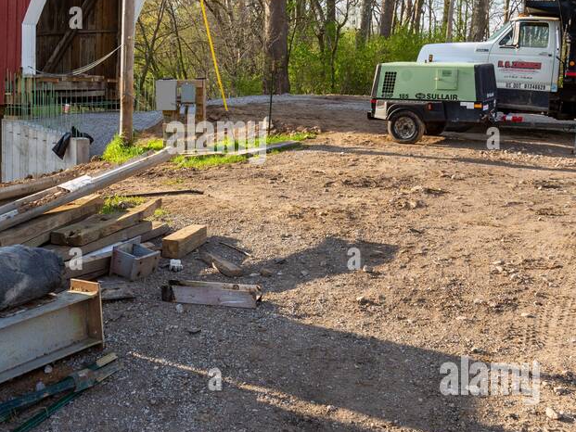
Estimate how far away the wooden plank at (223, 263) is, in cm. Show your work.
Edge pixels: (201, 255), (244, 275)
Physical size ≈ 42.9 cm
Apparent size = √((244 − 201)² + (275 − 255)²) = 47 px
Focal length ≈ 740 px
Distance = focal length × physical size / apparent size = 740 × 42.9 / 47 = 675.4 cm
